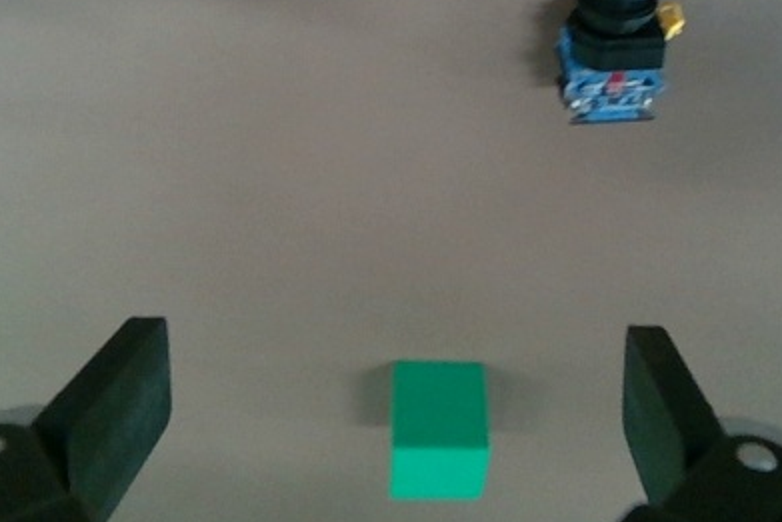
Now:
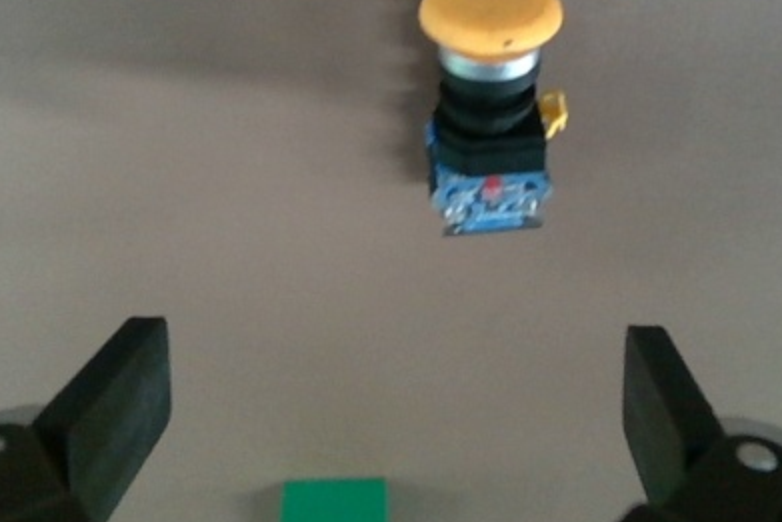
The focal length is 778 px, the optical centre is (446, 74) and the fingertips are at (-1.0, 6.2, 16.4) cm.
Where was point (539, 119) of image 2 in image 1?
[658, 24]
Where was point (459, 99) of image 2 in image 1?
[596, 2]
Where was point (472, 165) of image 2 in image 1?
[602, 60]
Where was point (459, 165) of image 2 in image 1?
[590, 60]
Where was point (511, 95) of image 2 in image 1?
out of view
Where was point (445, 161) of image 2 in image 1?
[577, 58]
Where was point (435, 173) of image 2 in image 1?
[566, 70]
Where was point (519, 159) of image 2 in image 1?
[642, 56]
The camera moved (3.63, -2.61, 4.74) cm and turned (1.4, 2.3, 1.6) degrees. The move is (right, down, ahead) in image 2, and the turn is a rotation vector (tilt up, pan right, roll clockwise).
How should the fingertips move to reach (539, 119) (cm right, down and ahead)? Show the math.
Same point in image 1: (658, 24)
Lens distortion: small
With the camera's turn undone = (658, 24) rotated by (-1.4, -2.3, -1.6) degrees = (623, 38)
Disparity in x = 623 - 539 = 84 px
Pixels from centre = 623 - 446 = 177 px
Depth = (focal length * move right - pixels from centre * move ahead) / disparity = (778 * 3.63 - 177 * 4.74) / 84 = (2824.14 - 838.98) / 84 = 1985.16 / 84 = 23.6 cm
Right of the camera = (x - centre x) * depth / focal length = (539 - 446) * 23.6 / 778 = 2.8 cm
Down from the camera = (y - centre y) * depth / focal length = (119 - 74) * 23.6 / 778 = 1.4 cm
From the fingertips = (right, down, depth) - fingertips = (2.8, 1.4, 23.6) - (-1.0, 6.2, 16.4) = (3.8, -4.8, 7.2) cm
Between the fingers? no
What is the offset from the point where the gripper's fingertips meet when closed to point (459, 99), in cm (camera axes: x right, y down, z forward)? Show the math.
Same point in image 1: (596, 2)
Lens distortion: small
With the camera's turn undone = (596, 2) rotated by (-1.4, -2.3, -1.6) degrees = (562, 18)
Disparity in x = 562 - 459 = 103 px
Pixels from centre = 562 - 446 = 116 px
Depth = (focal length * move right - pixels from centre * move ahead) / disparity = (778 * 3.63 - 116 * 4.74) / 103 = (2824.14 - 549.84) / 103 = 2274.3 / 103 = 22.1 cm
Right of the camera = (x - centre x) * depth / focal length = (459 - 446) * 22.1 / 778 = 0.4 cm
Down from the camera = (y - centre y) * depth / focal length = (99 - 74) * 22.1 / 778 = 0.7 cm
From the fingertips = (right, down, depth) - fingertips = (0.4, 0.7, 22.1) - (-1.0, 6.2, 16.4) = (1.4, -5.5, 5.7) cm
Between the fingers? no
